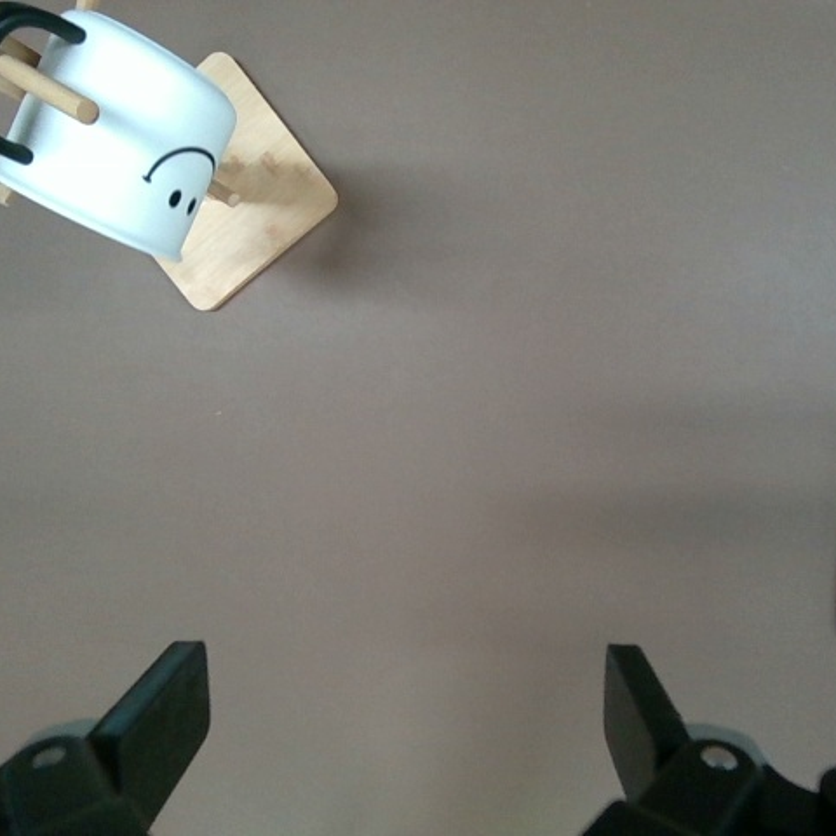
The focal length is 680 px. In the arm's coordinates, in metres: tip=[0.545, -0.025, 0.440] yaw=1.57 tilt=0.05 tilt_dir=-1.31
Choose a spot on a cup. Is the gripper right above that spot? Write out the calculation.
Cup: pixel (128, 175)
Going straight down, the gripper lands at: (462, 445)
Gap right in the picture ≈ -0.138 m
Gap up in the picture ≈ 0.162 m
Picture right, in the arm's axes = (cos(yaw), sin(yaw)) = (cos(1.57), sin(1.57)) = (0.001, 1.000)
Picture up, in the arm's axes = (-sin(yaw), cos(yaw)) = (-1.000, 0.001)
Move = gap right · picture right + gap up · picture up = -0.138 · (0.001, 1.000) + 0.162 · (-1.000, 0.001) = (-0.162, -0.138) m
Target = tip + move = (0.545, -0.025) + (-0.162, -0.138) = (0.383, -0.163) m
Distance to move = √((-0.162)² + (-0.138)²) = 0.213 m
Lined up (within 0.02 m)? 0.213 ≥ 0.02, so no
